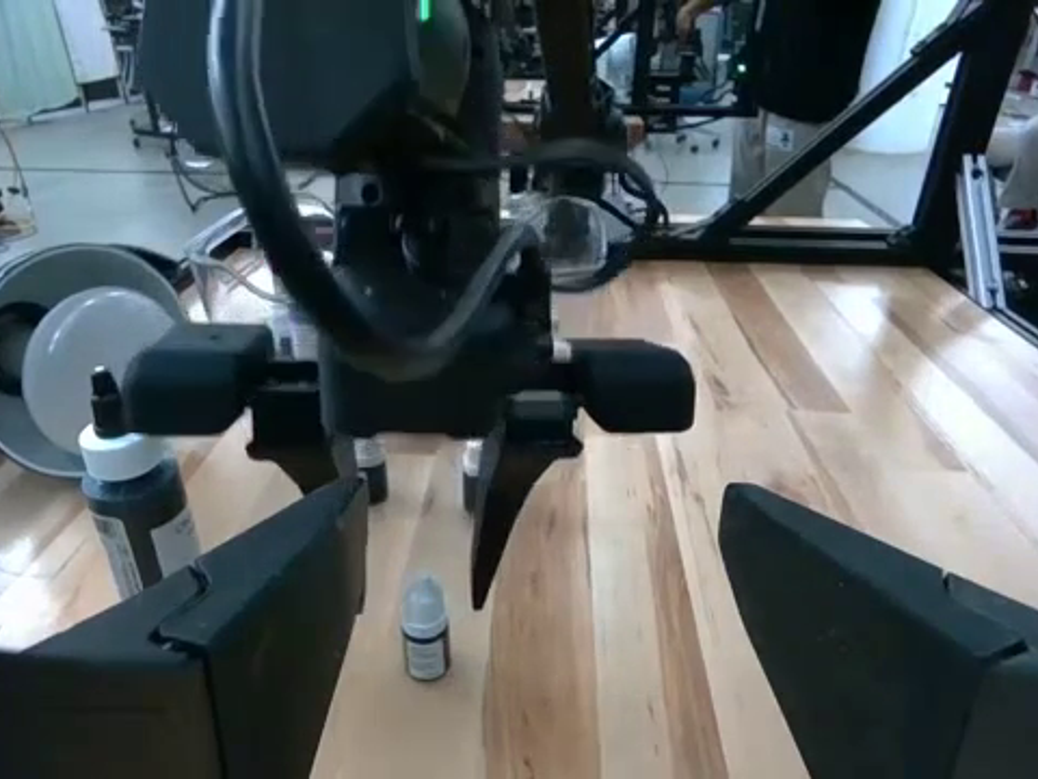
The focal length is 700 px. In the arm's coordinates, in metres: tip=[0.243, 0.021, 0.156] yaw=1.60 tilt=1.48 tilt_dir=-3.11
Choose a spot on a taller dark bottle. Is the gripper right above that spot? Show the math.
Taller dark bottle: pixel (132, 487)
Spot straight below the gripper: below the image
Offset right in the image ~ -0.145 m
Offset up in the image ~ 0.126 m
Image right, in the arm's axes = (cos(yaw), sin(yaw)) = (cos(1.60), sin(1.60)) = (-0.029, 1.000)
Image up, in the arm's axes = (-sin(yaw), cos(yaw)) = (-1.000, -0.029)
Move = offset right * image right + offset up * image up = -0.145 * (-0.029, 1.000) + 0.126 * (-1.000, -0.029) = (-0.122, -0.149) m
Target = tip + move = (0.243, 0.021) + (-0.122, -0.149) = (0.121, -0.128) m
Distance to move = sqrt((-0.122)**2 + (-0.149)**2) = 0.193 m
Lined up (within 0.02 m)? 0.193 >= 0.02, so no
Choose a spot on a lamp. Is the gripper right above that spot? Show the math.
Lamp: pixel (81, 345)
Spot straight below the gripper: below the image
Offset right in the image ~ -0.229 m
Offset up in the image ~ 0.249 m
Image right, in the arm's axes = (cos(yaw), sin(yaw)) = (cos(1.60), sin(1.60)) = (-0.029, 1.000)
Image up, in the arm's axes = (-sin(yaw), cos(yaw)) = (-1.000, -0.029)
Move = offset right * image right + offset up * image up = -0.229 * (-0.029, 1.000) + 0.249 * (-1.000, -0.029) = (-0.242, -0.236) m
Target = tip + move = (0.243, 0.021) + (-0.242, -0.236) = (0.001, -0.215) m
Distance to move = sqrt((-0.242)**2 + (-0.236)**2) = 0.338 m
Lined up (within 0.02 m)? 0.338 >= 0.02, so no
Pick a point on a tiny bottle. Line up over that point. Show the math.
Tiny bottle: pixel (424, 635)
Spot straight below the gripper: below the image
Offset right in the image ~ -0.039 m
Offset up in the image ~ 0.109 m
Image right, in the arm's axes = (cos(yaw), sin(yaw)) = (cos(1.60), sin(1.60)) = (-0.029, 1.000)
Image up, in the arm's axes = (-sin(yaw), cos(yaw)) = (-1.000, -0.029)
Move = offset right * image right + offset up * image up = -0.039 * (-0.029, 1.000) + 0.109 * (-1.000, -0.029) = (-0.108, -0.042) m
Target = tip + move = (0.243, 0.021) + (-0.108, -0.042) = (0.135, -0.021) m
Distance to move = sqrt((-0.108)**2 + (-0.042)**2) = 0.116 m
Lined up to begin with (within 0.02 m)? 0.116 >= 0.02, so no
